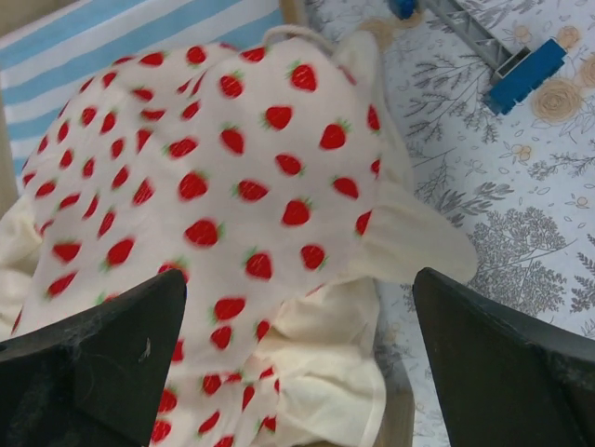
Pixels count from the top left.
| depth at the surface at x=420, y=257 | 26.9 centimeters. |
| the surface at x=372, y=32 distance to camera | 40.8 centimeters. |
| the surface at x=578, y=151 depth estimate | 35.3 centimeters. |
